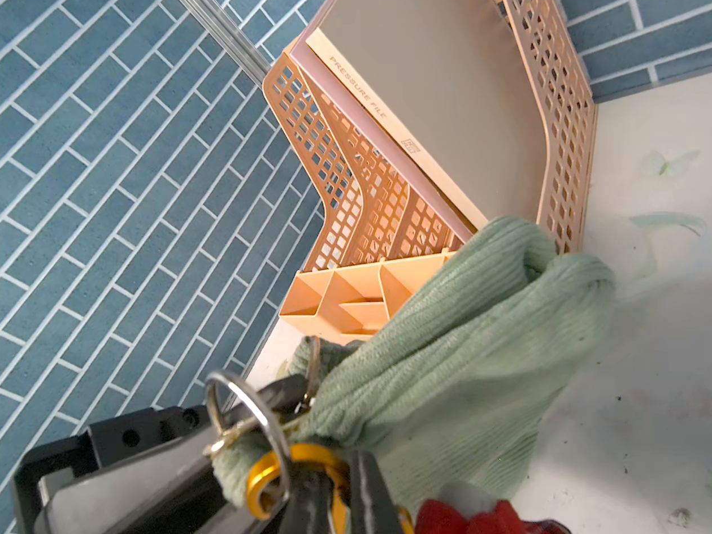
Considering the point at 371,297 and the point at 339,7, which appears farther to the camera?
the point at 371,297

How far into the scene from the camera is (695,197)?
357mm

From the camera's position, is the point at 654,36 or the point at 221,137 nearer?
the point at 654,36

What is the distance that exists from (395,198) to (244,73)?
39.9 cm

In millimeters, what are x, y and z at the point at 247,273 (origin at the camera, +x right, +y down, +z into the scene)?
(-214, 12, 737)

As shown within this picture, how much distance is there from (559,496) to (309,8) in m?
0.649

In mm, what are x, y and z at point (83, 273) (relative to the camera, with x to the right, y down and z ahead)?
(-416, 9, 553)

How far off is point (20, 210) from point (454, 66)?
587mm

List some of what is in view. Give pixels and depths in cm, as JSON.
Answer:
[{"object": "gold carabiner", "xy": [272, 470], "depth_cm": 9.3}, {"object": "sage-green bag", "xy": [445, 347], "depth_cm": 11.0}]

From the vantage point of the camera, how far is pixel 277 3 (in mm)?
599

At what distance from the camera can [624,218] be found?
386 mm

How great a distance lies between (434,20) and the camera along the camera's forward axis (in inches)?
12.56

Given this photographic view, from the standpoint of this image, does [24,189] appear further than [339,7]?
Yes

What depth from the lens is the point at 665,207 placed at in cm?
36.8

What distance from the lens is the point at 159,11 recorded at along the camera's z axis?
610 millimetres

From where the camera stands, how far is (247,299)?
739 mm

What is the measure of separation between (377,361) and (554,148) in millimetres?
335

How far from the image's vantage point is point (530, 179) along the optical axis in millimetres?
374
